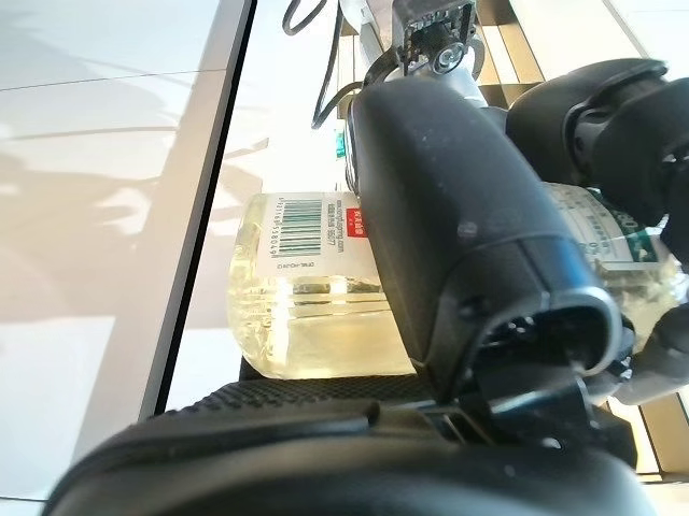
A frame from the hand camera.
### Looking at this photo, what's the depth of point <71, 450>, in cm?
roughly 22.5 cm

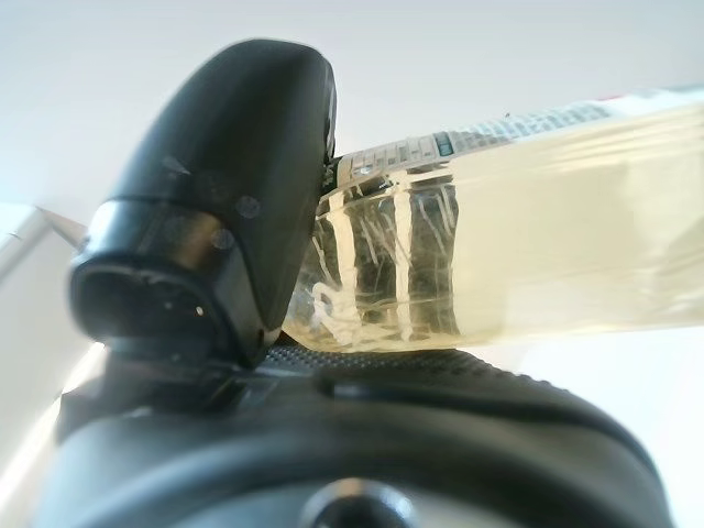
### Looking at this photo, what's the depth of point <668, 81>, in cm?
roughly 19.6 cm

